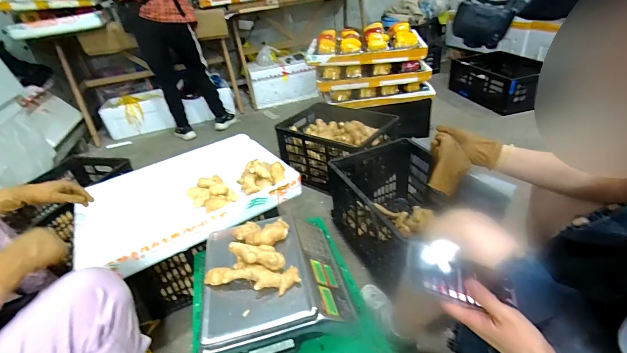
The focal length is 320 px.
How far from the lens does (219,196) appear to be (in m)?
0.94

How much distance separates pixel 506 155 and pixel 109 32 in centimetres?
232.2

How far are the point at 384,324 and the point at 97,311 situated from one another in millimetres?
630

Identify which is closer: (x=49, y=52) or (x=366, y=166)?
(x=366, y=166)

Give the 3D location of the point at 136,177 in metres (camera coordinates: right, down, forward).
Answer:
(-0.599, 0.003, 1.072)

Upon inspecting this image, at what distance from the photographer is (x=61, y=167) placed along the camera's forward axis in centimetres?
141.9

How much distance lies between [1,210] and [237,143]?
683 millimetres

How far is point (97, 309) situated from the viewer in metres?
0.54

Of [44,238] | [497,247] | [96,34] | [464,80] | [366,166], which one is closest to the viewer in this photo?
[497,247]

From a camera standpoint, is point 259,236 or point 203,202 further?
point 203,202

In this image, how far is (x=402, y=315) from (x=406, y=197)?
1.809 feet

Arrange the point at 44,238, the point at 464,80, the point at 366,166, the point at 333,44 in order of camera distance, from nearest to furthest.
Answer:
the point at 44,238 < the point at 366,166 < the point at 333,44 < the point at 464,80

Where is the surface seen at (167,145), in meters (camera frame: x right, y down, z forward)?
(-1.023, -0.214, 2.211)

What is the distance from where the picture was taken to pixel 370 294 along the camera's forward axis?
96.2 centimetres

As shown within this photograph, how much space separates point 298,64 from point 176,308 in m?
2.13

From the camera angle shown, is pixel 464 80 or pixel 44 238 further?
pixel 464 80

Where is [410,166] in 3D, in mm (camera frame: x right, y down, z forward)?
(401, -41, 1303)

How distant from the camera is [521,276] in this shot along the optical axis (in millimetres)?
466

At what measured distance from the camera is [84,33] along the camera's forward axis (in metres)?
1.95

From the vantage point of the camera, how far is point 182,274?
100.8cm

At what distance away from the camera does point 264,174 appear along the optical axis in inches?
38.70

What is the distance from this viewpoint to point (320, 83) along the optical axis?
1.75 meters

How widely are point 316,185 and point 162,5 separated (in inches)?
55.52
